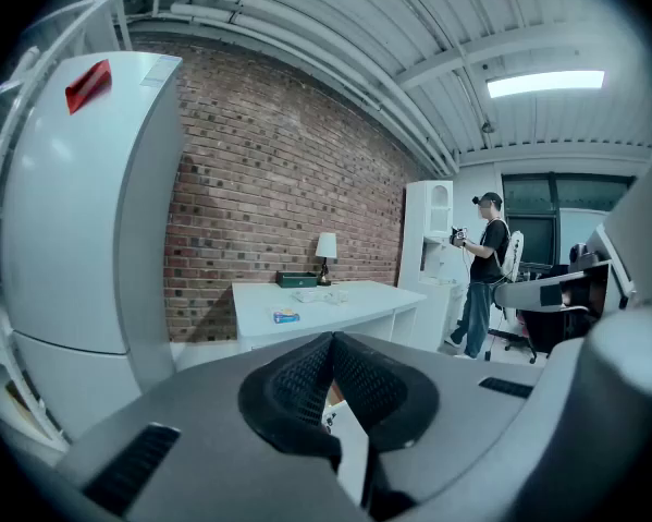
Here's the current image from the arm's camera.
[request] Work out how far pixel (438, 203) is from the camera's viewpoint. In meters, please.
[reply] around 1.770 m
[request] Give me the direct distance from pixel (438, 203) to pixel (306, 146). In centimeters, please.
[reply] around 171.9 cm
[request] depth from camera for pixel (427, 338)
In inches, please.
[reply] around 62.5 in
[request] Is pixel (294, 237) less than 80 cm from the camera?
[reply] no
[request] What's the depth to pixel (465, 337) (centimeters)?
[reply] around 168.8 cm
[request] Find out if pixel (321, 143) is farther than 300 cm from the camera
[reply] no
